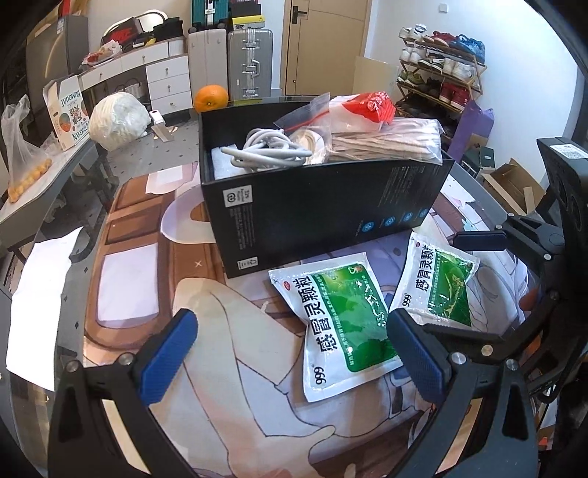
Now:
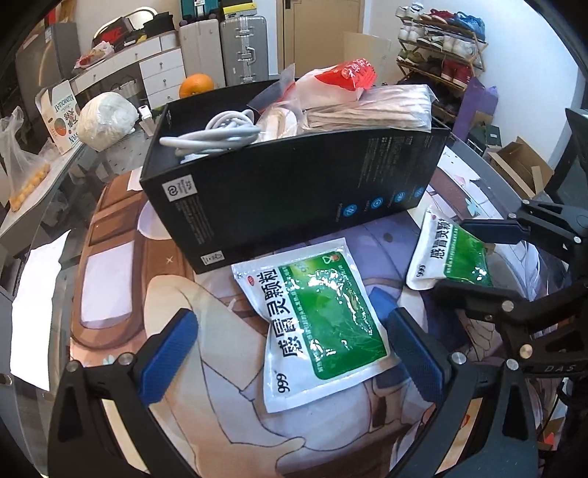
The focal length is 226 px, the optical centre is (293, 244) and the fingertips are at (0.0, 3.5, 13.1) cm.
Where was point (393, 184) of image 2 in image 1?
[404, 206]
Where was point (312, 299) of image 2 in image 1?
[342, 303]
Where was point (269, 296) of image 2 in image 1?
[306, 299]
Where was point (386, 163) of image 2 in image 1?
[402, 187]
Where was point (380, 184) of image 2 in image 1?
[394, 205]
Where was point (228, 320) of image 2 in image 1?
[261, 320]
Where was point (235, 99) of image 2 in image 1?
[263, 116]
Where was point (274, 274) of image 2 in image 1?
[308, 281]
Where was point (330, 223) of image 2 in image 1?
[351, 237]
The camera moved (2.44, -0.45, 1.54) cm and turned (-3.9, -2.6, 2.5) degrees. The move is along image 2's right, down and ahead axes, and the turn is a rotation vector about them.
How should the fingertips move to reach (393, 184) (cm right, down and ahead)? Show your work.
In image 1: (404, 206)
Lens distortion: too large to triangulate
Depth: about 13.2 cm
Right of the camera: about 6.5 cm
Down from the camera: about -3.8 cm
From the fingertips = (right, down, depth) - fingertips = (6.5, -3.8, 13.2) - (0.0, 3.5, 13.1) = (6.5, -7.3, 0.1) cm
Would the fingertips close on that exact spot? no
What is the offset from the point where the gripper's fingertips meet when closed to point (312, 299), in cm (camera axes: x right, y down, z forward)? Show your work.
In image 1: (342, 303)
Lens distortion: small
Without the rotation = (342, 303) rotated by (3.9, 2.6, -2.5) degrees = (354, 285)
Shift in x = 354 - 312 = 42 px
Pixels from centre = 354 - 293 = 61 px
Depth = (focal length * move right - pixels from centre * move ahead) / shift = (226 * 2.44 - 61 * 1.54) / 42 = (551.44 - 93.94) / 42 = 457.5 / 42 = 10.9 cm
Right of the camera = (x - centre x) * depth / focal length = (312 - 293) * 10.9 / 226 = 0.9 cm
Down from the camera = (y - centre y) * depth / focal length = (299 - 244) * 10.9 / 226 = 2.7 cm
From the fingertips = (right, down, depth) - fingertips = (0.9, 2.7, 10.9) - (0.0, 3.5, 13.1) = (0.9, -0.8, -2.2) cm
Would the fingertips close on that exact spot? maybe
